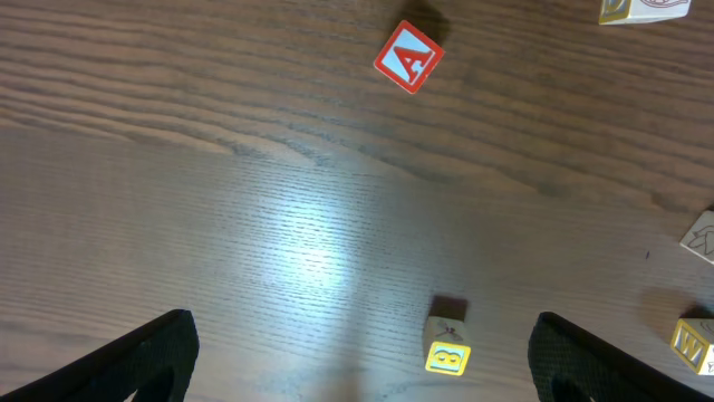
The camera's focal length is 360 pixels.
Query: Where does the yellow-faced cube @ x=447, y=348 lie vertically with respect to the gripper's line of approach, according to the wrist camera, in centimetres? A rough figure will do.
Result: down 15 cm
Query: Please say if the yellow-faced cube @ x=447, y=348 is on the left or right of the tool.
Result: right
